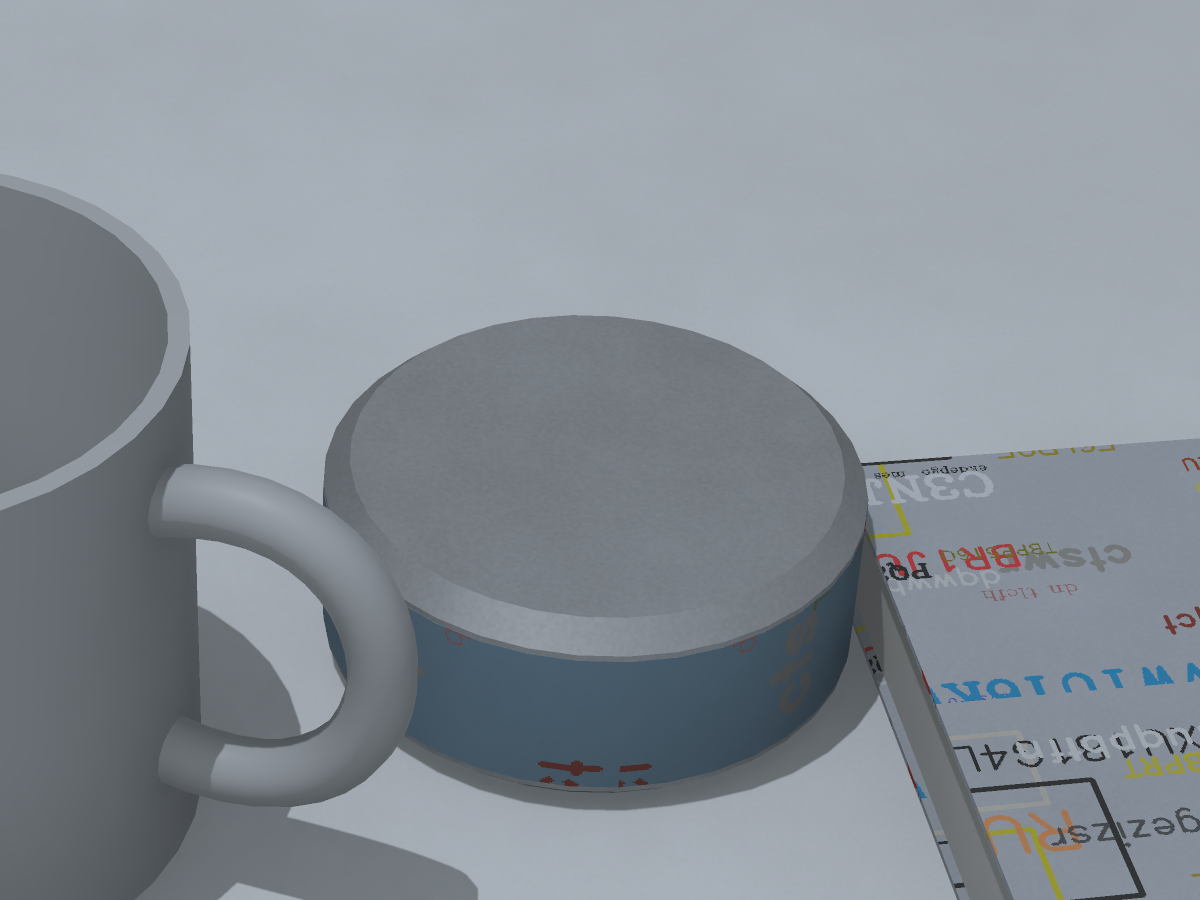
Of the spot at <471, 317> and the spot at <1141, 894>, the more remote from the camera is the spot at <471, 317>.
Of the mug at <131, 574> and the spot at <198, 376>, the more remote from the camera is the spot at <198, 376>.
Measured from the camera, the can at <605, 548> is 49 cm away.
